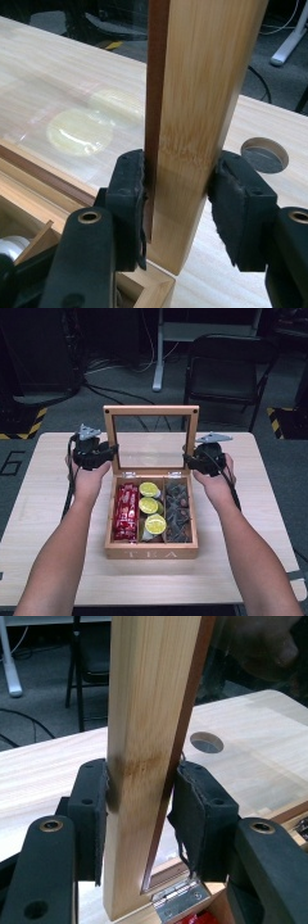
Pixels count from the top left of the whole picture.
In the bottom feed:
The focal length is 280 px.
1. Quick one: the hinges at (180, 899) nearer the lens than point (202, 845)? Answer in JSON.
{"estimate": false}
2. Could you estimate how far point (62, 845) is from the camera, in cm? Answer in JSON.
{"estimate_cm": 6.1}
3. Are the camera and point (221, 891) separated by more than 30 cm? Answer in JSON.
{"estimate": false}
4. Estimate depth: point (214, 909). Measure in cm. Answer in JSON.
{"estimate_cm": 20.6}
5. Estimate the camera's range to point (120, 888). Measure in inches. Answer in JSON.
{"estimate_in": 5.5}
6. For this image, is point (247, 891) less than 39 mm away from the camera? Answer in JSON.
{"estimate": false}
